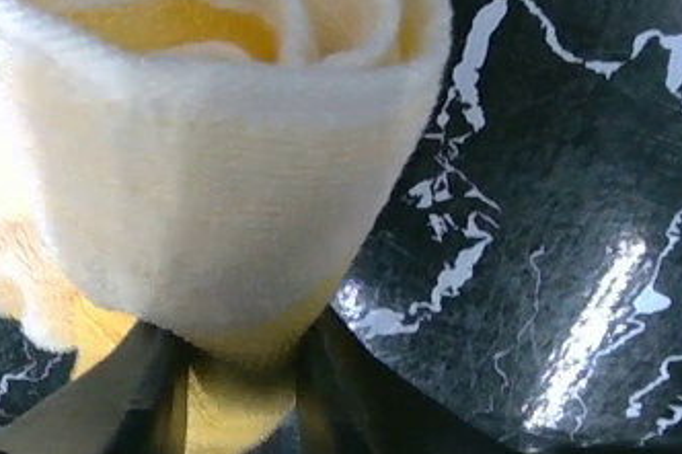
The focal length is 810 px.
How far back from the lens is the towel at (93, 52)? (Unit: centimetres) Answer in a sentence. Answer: It's roughly 9.9 centimetres from the lens.
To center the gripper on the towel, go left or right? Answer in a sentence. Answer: Pretty sure it's left.
